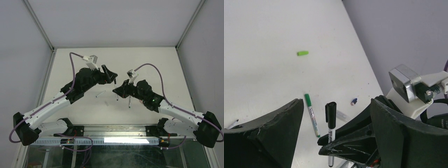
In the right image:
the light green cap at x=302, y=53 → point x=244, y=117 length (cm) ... 26.5
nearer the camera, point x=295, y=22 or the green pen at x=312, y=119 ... green pen at x=312, y=119
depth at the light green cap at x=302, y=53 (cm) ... 47.9
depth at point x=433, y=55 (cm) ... 58.6
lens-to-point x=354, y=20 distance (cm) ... 80.0
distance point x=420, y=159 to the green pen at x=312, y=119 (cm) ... 38.9
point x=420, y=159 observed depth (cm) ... 6.2
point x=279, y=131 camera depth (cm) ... 8.9
